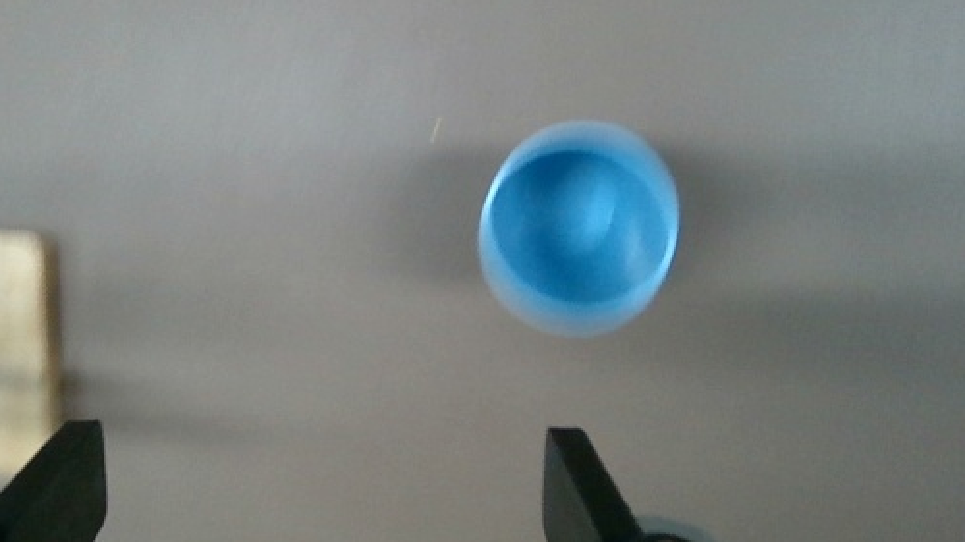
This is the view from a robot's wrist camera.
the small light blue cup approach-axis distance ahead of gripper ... 24.4cm
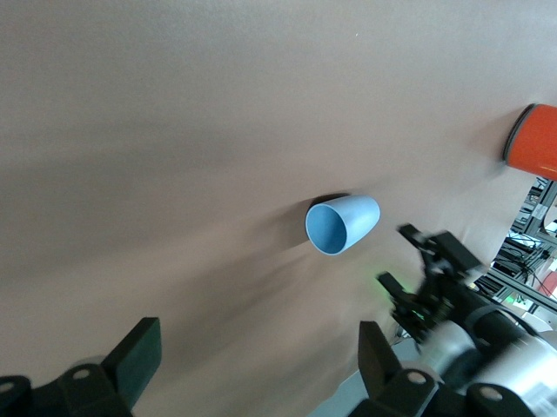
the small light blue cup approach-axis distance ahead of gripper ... 35.5cm
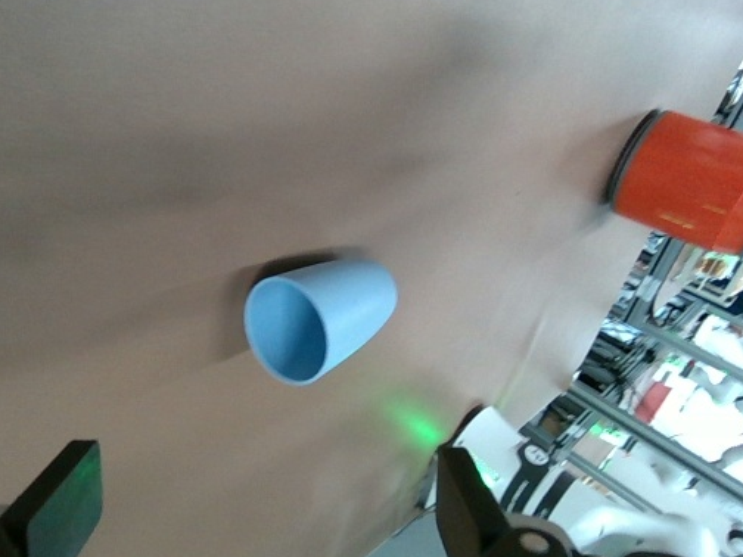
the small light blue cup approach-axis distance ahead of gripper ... 26.1cm
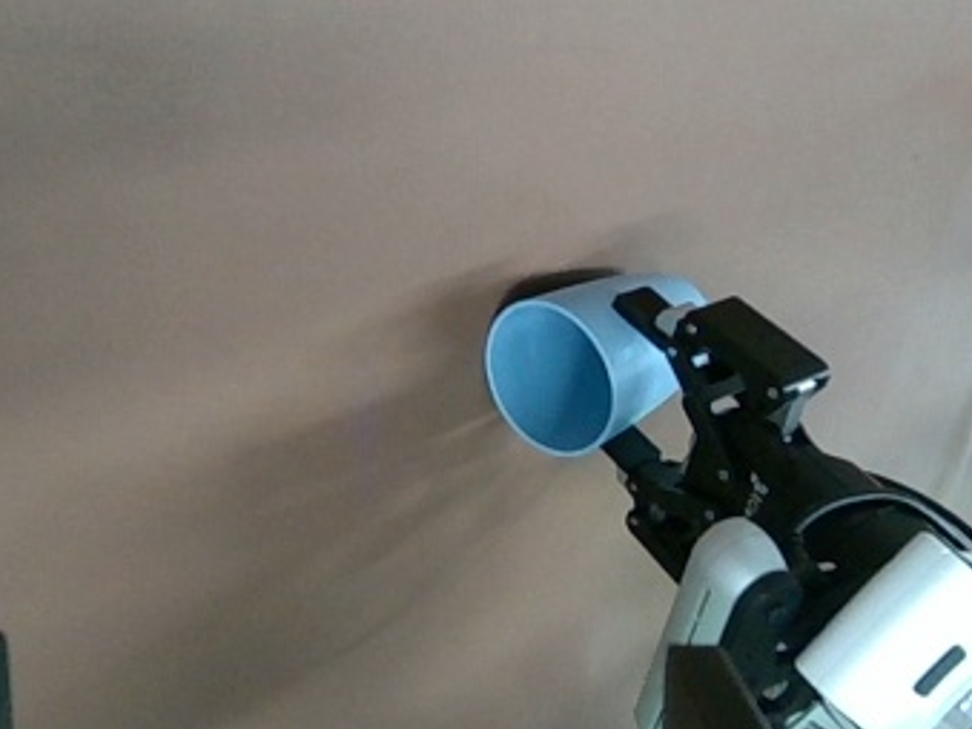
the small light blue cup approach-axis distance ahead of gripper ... 39.0cm
